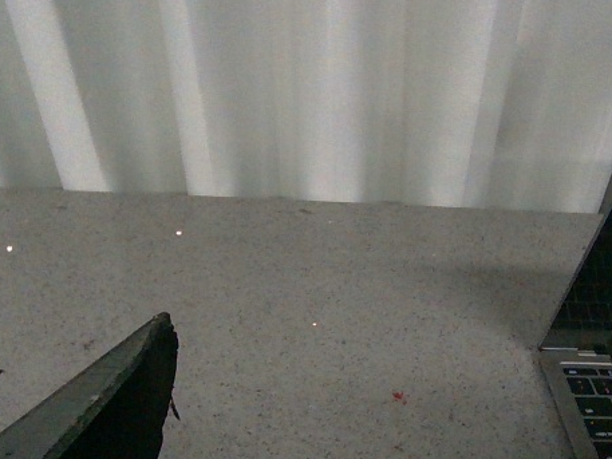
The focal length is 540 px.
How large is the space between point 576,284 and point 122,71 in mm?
505

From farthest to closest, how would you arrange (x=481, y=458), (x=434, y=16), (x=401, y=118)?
(x=401, y=118) > (x=434, y=16) > (x=481, y=458)

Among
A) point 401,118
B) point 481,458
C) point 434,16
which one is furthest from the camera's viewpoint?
point 401,118

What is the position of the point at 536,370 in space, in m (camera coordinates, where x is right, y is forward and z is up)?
(0.184, 0.415, -0.113)

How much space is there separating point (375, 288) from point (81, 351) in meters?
0.255

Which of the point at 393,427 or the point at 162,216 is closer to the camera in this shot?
the point at 393,427

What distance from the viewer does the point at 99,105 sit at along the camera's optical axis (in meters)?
0.603

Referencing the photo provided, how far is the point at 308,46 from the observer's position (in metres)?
0.537

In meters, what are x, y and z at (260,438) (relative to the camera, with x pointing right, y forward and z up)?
(-0.030, 0.366, -0.141)

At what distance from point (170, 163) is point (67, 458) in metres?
0.615

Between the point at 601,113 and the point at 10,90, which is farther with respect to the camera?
the point at 10,90

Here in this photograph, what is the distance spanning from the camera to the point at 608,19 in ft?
1.646

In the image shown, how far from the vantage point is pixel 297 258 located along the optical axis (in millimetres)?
541

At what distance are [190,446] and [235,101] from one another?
0.362 m

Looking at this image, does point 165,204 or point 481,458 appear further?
point 165,204

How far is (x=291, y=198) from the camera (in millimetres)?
653

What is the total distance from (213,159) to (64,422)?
0.555 metres

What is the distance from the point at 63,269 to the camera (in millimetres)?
528

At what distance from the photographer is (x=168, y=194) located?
653mm

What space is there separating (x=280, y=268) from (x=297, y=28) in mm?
241

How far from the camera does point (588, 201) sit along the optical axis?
610 millimetres

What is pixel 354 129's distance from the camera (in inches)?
22.96

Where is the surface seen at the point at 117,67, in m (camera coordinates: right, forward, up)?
(-0.206, 0.596, 0.178)
